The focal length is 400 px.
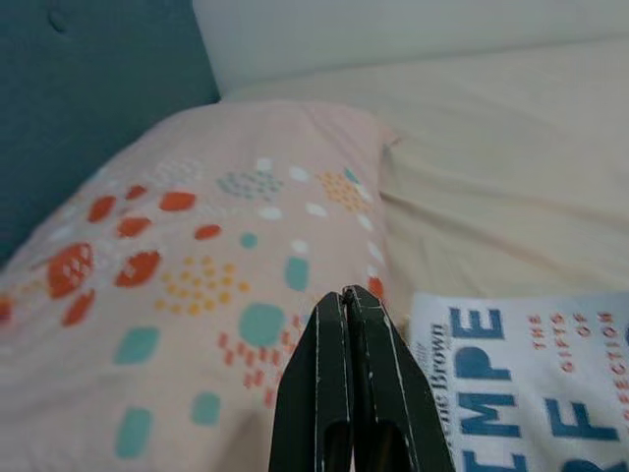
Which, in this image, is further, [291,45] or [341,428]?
[291,45]

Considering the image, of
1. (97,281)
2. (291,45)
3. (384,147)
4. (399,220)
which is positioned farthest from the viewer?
(291,45)

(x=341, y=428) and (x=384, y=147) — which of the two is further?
(x=384, y=147)

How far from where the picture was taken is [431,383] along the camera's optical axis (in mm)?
306

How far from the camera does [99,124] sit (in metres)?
0.514

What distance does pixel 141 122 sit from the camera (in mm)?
607

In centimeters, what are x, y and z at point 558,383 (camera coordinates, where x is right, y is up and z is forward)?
(17.8, -11.0, 29.4)

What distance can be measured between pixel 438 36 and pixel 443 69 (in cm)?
8.8

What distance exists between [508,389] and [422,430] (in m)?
0.279

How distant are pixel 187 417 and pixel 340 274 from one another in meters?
0.141

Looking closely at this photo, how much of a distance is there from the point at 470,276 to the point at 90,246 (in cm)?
35.0

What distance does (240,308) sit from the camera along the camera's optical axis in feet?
0.827

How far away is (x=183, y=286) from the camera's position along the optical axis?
0.262 metres

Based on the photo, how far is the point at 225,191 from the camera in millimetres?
352

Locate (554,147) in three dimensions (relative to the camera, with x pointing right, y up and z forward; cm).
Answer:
(33.1, 12.2, 55.8)

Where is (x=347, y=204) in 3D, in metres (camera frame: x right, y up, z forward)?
(0.028, 0.030, 0.380)

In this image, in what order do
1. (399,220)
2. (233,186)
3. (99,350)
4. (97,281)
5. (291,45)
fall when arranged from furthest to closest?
(291,45), (399,220), (233,186), (97,281), (99,350)

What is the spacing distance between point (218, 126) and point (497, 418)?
1.329ft

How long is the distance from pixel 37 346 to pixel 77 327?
0.087 feet

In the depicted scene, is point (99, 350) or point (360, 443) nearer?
point (360, 443)

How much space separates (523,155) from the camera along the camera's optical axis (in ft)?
1.810

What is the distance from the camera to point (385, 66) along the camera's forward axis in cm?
86.9

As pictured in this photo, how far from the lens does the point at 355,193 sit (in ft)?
1.325
